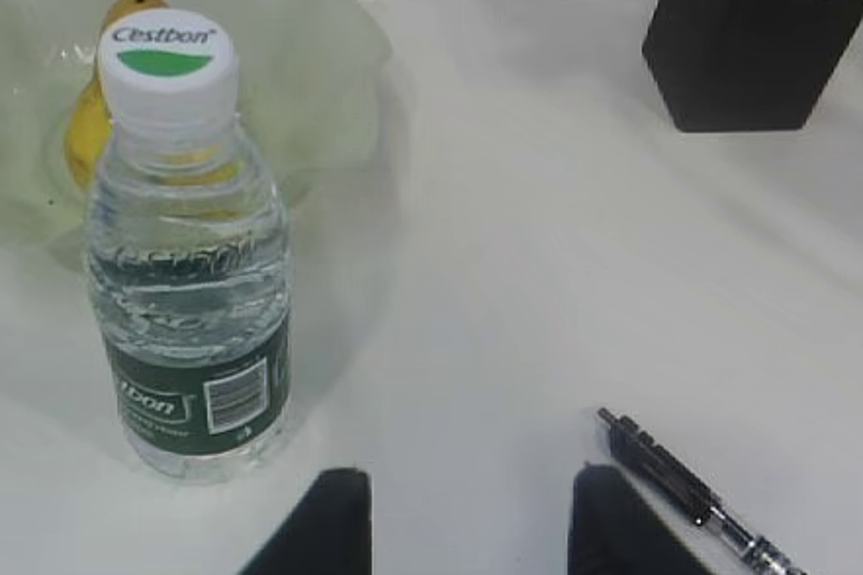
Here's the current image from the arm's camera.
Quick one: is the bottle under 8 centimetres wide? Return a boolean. true
